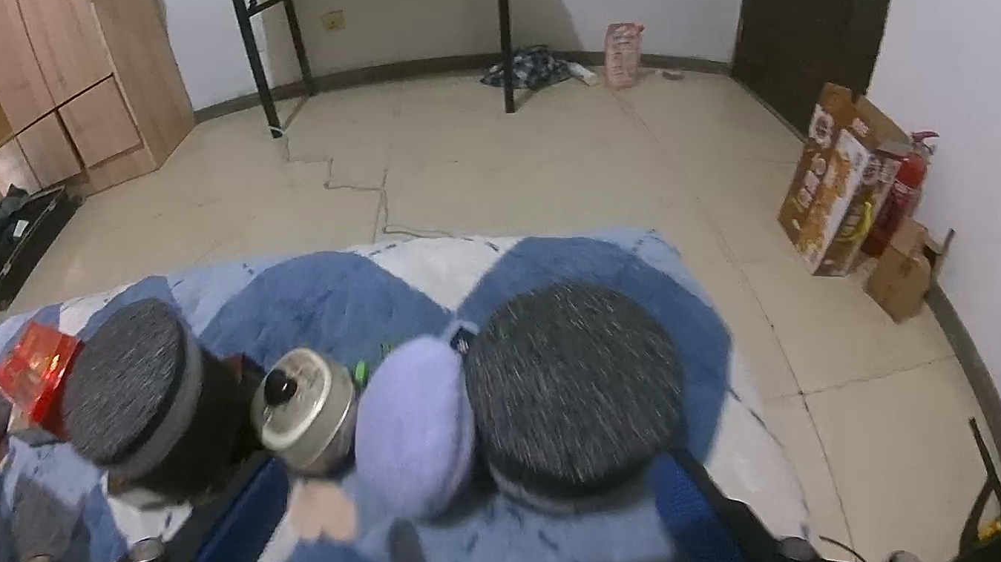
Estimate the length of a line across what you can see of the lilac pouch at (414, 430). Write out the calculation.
Actual size ≈ 6.1 cm
Edges: (414, 339), (414, 519)
Apparent size = 519 - 339 = 180 px
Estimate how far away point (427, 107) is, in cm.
152.7
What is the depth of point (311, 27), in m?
1.516
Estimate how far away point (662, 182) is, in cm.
116.9
